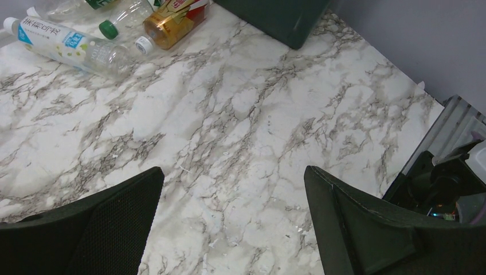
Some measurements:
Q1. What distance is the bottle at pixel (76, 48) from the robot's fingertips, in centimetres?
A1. 42.9

